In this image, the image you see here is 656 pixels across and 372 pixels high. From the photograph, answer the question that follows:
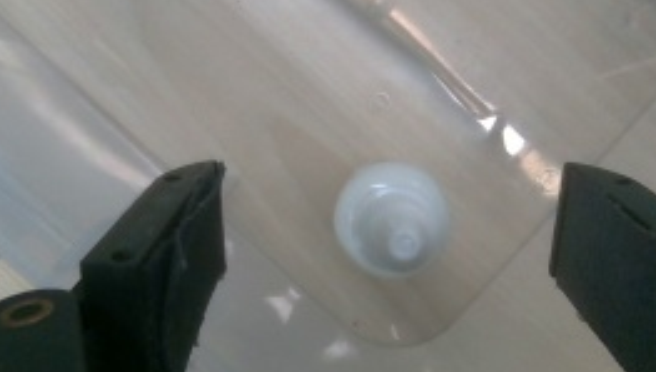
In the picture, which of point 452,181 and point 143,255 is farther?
point 452,181

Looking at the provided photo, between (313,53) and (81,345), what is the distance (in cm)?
14.8

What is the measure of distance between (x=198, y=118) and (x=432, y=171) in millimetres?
87

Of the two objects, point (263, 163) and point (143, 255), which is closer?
point (143, 255)

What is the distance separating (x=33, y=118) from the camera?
198mm

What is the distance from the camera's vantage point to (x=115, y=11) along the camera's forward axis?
0.19 m

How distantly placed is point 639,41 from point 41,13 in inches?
8.52

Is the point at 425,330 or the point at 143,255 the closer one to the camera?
the point at 143,255

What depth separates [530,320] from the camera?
0.649 ft

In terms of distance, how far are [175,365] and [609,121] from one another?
174 mm

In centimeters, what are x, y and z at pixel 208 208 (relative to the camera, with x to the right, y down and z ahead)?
(-2.0, 0.4, 9.2)

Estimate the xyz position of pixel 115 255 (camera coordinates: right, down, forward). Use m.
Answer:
(-0.028, 0.009, 0.071)

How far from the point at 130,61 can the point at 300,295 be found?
0.10m

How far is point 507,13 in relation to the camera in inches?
7.47

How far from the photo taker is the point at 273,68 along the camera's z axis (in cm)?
19.4

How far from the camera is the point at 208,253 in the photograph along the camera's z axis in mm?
93

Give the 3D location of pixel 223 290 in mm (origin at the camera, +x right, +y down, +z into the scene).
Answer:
(-38, 38, 201)

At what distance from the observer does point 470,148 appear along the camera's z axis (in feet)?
0.64

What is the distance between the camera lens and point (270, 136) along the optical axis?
196 mm

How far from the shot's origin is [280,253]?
19.9 centimetres
